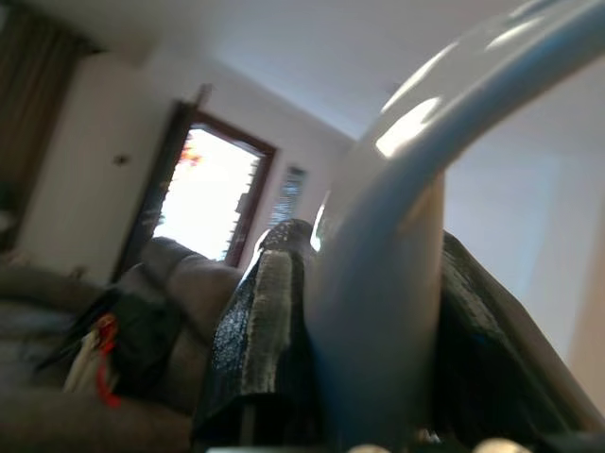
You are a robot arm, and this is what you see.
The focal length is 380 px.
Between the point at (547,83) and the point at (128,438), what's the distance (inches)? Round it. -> 41 in
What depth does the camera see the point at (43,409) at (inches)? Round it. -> 33 in
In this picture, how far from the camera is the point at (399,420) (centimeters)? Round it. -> 6 cm
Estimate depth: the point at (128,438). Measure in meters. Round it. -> 0.86 m
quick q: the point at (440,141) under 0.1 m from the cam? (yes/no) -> yes
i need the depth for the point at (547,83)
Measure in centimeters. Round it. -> 7 cm
